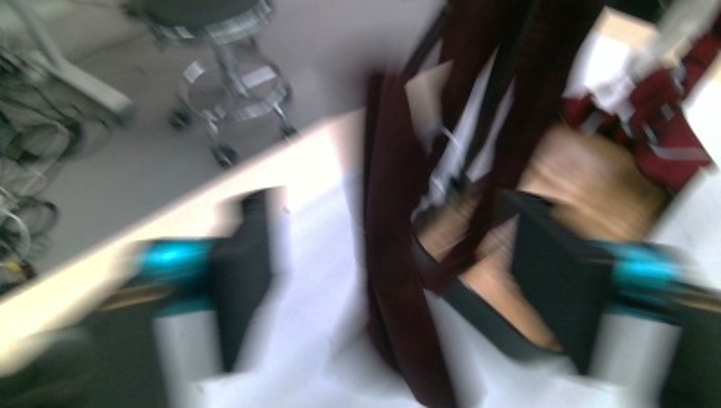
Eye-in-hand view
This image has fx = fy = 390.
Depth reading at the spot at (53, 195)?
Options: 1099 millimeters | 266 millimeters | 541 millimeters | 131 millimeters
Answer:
1099 millimeters
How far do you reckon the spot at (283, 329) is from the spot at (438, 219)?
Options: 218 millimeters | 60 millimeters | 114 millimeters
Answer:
114 millimeters
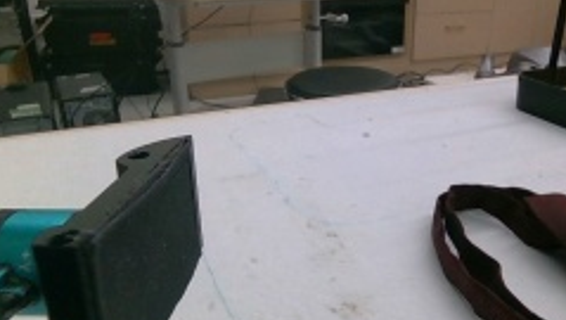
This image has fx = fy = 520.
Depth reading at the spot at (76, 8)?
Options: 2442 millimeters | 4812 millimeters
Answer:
2442 millimeters
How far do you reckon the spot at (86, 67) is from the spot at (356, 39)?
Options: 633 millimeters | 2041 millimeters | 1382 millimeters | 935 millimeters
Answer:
1382 millimeters
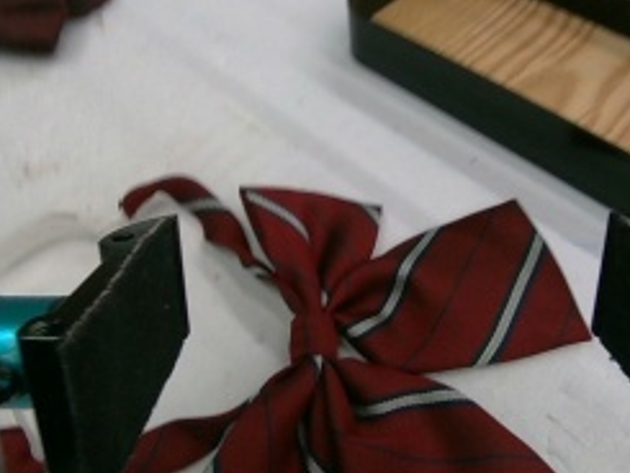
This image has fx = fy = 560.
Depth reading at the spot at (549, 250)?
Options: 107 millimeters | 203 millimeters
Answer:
203 millimeters
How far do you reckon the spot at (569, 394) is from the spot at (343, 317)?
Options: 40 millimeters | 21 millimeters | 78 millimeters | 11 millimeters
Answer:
78 millimeters
